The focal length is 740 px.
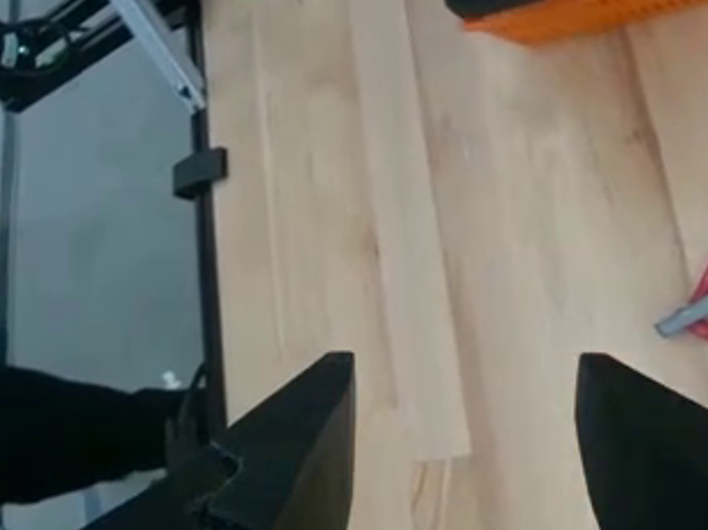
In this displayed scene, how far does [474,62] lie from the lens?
46.1 centimetres

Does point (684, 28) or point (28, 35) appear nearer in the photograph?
point (684, 28)

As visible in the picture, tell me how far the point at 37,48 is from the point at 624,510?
0.776m

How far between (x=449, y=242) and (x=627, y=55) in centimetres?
14.8

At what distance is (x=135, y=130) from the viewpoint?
80.10 inches

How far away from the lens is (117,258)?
6.523 feet

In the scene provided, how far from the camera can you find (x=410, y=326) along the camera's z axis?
0.458 metres

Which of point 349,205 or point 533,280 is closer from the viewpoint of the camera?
point 533,280

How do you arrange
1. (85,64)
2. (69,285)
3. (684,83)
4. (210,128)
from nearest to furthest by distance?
(684,83) → (210,128) → (85,64) → (69,285)

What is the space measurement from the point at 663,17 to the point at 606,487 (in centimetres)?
36.6

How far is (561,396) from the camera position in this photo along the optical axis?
391mm

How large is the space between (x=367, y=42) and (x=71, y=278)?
178.1 cm

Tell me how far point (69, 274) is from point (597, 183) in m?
1.943

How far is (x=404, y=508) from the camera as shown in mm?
440

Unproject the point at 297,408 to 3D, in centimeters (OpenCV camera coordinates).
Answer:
(-0.6, 1.6, 8.5)

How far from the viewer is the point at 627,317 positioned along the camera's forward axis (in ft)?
1.235

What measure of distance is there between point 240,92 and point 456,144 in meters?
0.213

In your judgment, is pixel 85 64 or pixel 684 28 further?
pixel 85 64

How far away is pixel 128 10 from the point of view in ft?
1.939

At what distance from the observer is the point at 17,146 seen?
2.407m

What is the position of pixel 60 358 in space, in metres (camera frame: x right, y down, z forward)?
(-0.797, 0.254, 2.068)

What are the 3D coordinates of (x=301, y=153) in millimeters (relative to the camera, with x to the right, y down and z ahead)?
(-37, -81, 541)

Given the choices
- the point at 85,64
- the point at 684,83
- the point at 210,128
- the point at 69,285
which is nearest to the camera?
the point at 684,83
